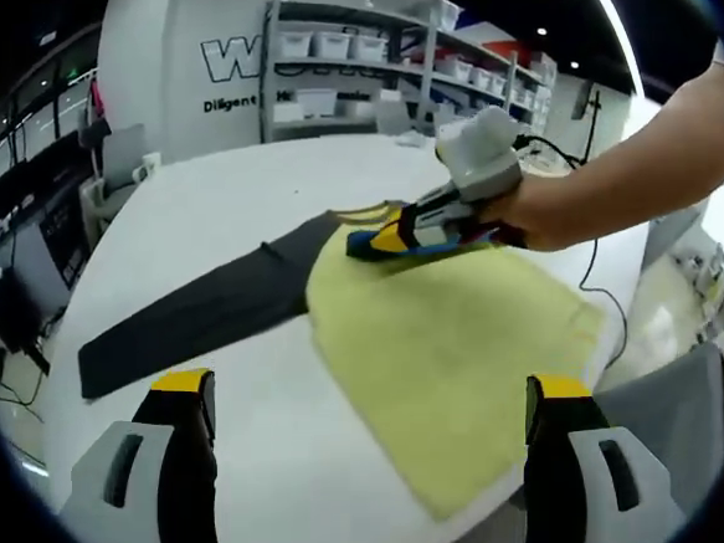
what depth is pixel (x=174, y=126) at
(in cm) 172.1 cm
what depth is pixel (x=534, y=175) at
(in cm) 19.8 cm
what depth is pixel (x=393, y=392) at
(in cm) 21.3 cm
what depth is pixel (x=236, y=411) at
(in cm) 18.4 cm
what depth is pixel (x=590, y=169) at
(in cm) 15.0 cm
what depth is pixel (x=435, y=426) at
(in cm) 18.6 cm
